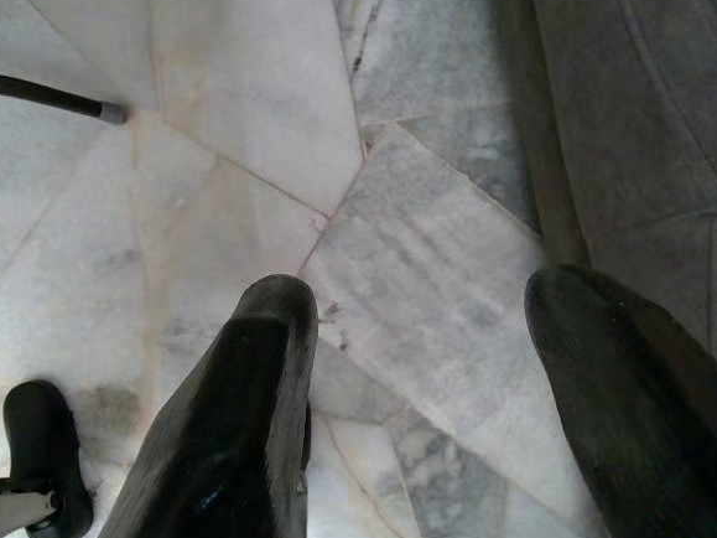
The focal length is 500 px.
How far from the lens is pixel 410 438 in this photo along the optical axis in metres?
0.651

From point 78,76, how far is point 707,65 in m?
0.684

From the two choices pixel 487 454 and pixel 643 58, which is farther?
pixel 487 454

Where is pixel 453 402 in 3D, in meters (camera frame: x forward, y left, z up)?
(0.659, -0.126, -0.176)

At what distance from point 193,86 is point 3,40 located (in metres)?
0.249

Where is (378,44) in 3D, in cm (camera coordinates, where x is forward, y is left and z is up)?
(68.7, -2.8, 30.9)

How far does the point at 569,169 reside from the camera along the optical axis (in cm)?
46.1

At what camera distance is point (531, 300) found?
4.03 inches

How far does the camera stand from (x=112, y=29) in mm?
658

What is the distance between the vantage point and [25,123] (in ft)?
2.089

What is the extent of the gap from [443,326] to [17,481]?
1.707ft

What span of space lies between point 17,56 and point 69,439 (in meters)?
0.494

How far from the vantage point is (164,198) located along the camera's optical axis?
64.6 cm

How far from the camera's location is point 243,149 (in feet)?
2.167

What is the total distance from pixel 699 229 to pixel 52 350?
68.6cm

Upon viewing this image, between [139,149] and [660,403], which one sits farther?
[139,149]

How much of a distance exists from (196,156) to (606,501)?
65.7 centimetres

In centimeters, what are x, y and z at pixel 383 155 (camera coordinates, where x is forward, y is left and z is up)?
(67.5, -3.4, 15.2)

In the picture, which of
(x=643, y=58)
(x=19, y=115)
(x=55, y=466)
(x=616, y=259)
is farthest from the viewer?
(x=19, y=115)

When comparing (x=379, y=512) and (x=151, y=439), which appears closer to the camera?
(x=151, y=439)

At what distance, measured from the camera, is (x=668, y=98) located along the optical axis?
339mm

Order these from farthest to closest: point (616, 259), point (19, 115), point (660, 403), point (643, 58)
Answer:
point (19, 115) > point (616, 259) > point (643, 58) > point (660, 403)

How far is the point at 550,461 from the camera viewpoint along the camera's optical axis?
665 millimetres
